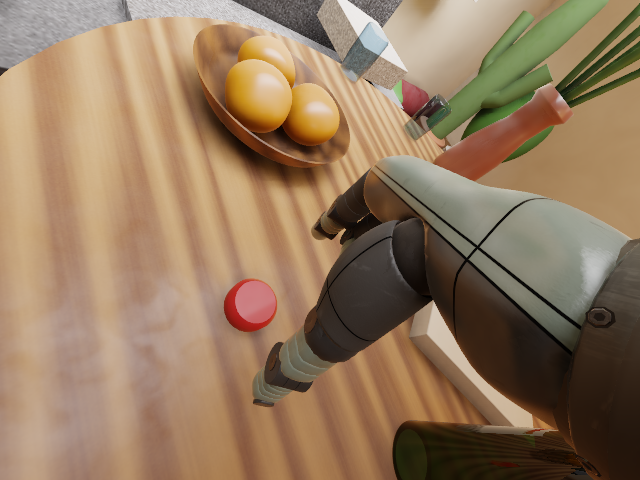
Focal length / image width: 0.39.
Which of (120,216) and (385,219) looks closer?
(385,219)

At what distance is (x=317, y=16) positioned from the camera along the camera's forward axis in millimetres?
985

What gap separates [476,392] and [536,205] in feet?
1.507

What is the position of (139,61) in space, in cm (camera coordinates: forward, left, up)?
(34.3, 23.3, 23.1)

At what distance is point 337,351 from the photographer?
0.113 m

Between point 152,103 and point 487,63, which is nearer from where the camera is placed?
point 152,103

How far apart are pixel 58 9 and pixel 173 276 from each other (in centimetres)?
70.3

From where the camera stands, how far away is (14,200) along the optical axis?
0.213 meters

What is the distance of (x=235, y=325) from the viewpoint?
0.264 m

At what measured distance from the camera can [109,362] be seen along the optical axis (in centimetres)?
20.4

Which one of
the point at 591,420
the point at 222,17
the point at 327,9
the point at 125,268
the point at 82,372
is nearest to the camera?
the point at 591,420

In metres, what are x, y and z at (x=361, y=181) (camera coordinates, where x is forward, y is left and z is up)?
(0.160, -0.025, 0.035)

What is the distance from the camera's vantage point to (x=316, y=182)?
17.57 inches

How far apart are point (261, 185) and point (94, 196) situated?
0.599ft

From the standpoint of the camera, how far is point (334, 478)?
0.262 m

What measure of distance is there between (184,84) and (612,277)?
1.513 feet

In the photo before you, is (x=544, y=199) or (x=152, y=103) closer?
(x=544, y=199)

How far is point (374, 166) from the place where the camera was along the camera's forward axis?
0.474ft

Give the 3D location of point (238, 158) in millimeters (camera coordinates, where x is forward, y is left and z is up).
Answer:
(369, 113, 113)

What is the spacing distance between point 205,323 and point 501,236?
0.845 feet

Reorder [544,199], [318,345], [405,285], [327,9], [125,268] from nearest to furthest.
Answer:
[544,199], [405,285], [318,345], [125,268], [327,9]

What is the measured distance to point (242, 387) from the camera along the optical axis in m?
0.250

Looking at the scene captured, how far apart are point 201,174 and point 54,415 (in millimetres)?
248
